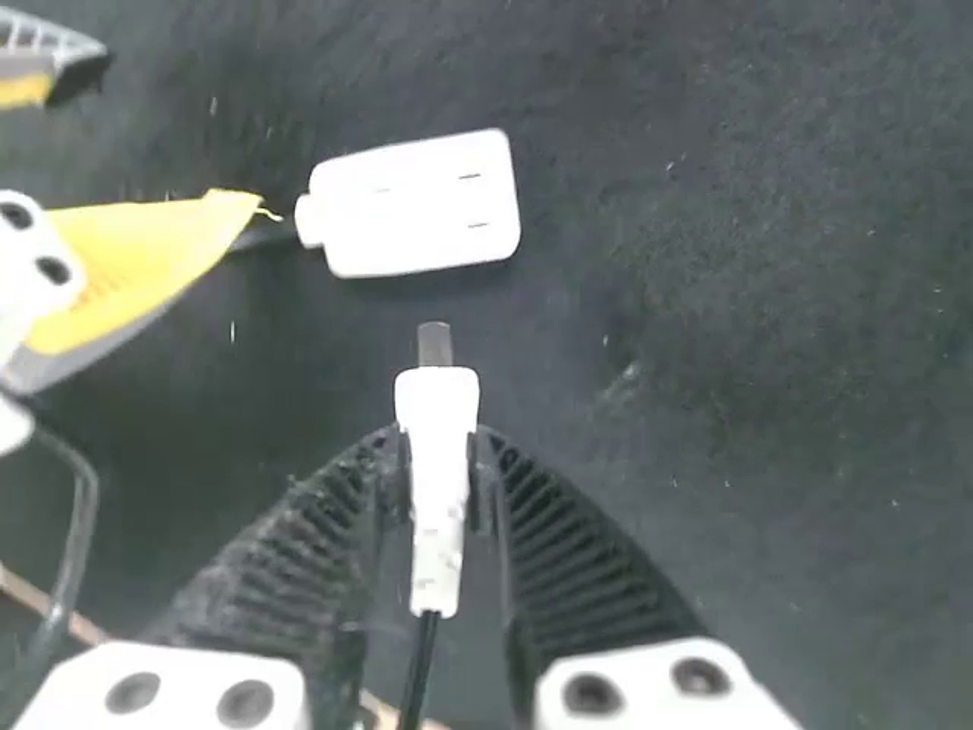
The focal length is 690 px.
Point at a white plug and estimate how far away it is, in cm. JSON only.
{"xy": [431, 204], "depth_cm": 16.5}
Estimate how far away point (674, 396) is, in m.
0.202
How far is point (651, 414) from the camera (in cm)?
20.4
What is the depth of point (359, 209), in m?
0.167
